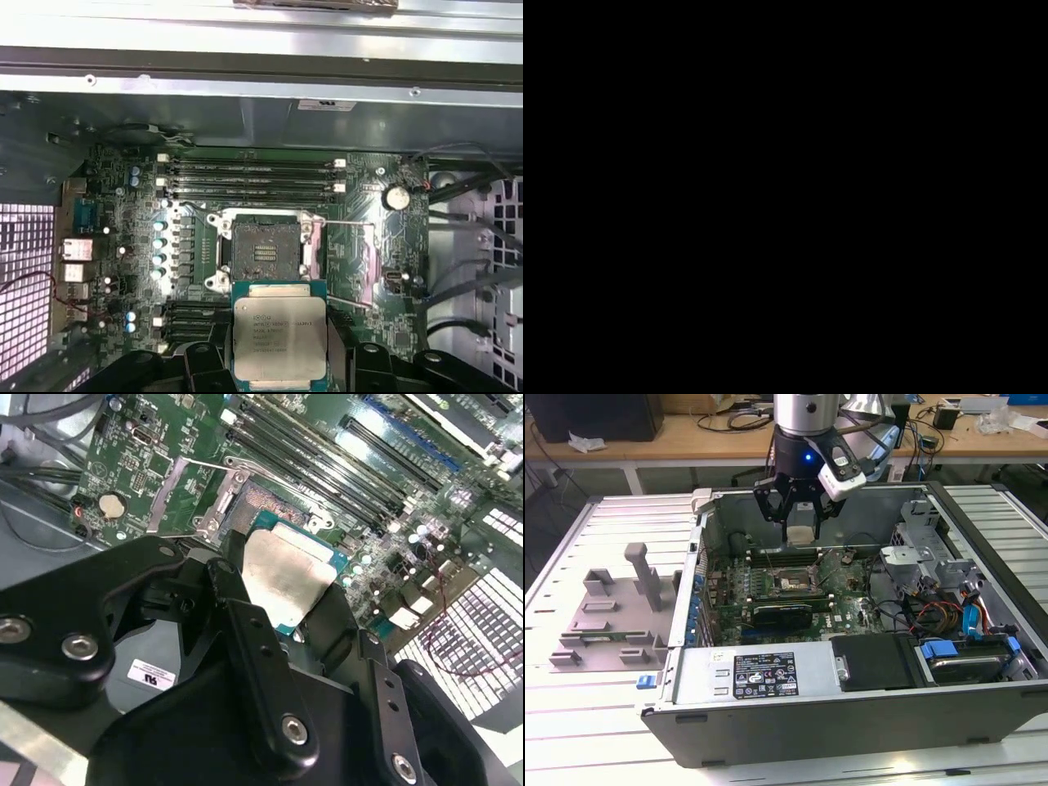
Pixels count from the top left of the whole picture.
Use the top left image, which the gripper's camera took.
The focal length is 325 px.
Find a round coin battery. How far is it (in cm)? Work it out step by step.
Location: (395, 197)
Edges: (384, 198), (410, 198)
Size in pixels = 410 - 384 = 26 px
True size ≈ 2.3 cm
Depth = focal length · true size / size in pixels = 325 · 2.3 / 26 = 28.7 cm
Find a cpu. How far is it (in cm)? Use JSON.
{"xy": [280, 331], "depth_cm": 15.0}
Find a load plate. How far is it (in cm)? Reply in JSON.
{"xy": [372, 265], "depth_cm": 28.2}
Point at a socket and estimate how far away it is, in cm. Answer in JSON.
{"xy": [267, 249], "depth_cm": 28.0}
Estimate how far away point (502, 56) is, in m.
0.315
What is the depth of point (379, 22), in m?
0.317
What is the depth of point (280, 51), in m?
0.315
